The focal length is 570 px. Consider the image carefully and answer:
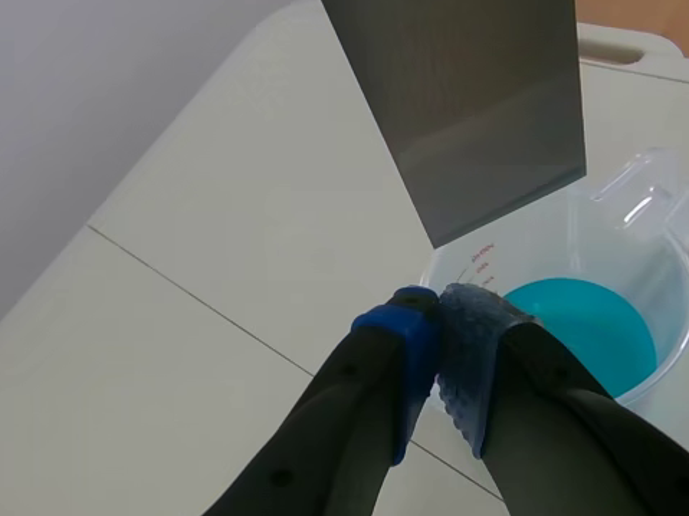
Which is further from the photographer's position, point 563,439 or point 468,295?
point 468,295

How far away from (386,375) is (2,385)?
15.82 inches

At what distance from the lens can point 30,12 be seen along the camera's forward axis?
51.2 centimetres

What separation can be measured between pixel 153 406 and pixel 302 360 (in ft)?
0.33

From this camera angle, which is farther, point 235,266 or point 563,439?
point 235,266

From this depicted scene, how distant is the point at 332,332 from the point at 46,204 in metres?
0.39

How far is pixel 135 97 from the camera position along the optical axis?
0.60 metres

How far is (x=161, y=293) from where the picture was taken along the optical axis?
38.7cm

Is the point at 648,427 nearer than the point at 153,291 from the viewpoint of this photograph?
Yes

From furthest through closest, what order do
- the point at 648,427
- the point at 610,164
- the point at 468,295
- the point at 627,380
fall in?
the point at 610,164 > the point at 627,380 > the point at 468,295 > the point at 648,427

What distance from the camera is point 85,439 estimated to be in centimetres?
35.0

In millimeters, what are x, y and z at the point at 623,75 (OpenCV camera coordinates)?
(167, -110, 333)

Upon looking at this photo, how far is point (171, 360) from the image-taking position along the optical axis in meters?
0.35

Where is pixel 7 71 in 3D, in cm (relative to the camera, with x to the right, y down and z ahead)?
(-28.8, -16.0, 51.4)

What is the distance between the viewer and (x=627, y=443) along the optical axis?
70 millimetres

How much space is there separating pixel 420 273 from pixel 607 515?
9.73 inches

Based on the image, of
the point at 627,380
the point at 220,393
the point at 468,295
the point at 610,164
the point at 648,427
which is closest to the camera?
the point at 648,427

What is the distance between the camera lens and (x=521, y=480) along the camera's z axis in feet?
0.31

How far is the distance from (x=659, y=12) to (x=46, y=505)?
72.4 centimetres

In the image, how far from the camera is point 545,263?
0.24m

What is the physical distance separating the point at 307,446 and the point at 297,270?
0.28 m

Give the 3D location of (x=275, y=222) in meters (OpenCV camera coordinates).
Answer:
(-0.045, -0.023, 0.380)

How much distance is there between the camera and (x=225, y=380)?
1.083ft
